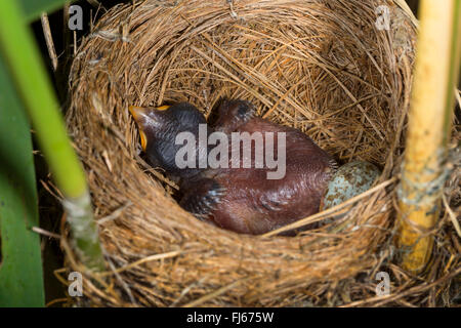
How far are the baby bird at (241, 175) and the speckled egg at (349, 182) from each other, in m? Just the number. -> 0.03
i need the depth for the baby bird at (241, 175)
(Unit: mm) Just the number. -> 194
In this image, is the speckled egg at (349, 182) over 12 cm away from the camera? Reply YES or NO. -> YES
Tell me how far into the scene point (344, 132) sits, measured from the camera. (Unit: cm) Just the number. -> 20
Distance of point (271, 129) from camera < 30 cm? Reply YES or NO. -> YES
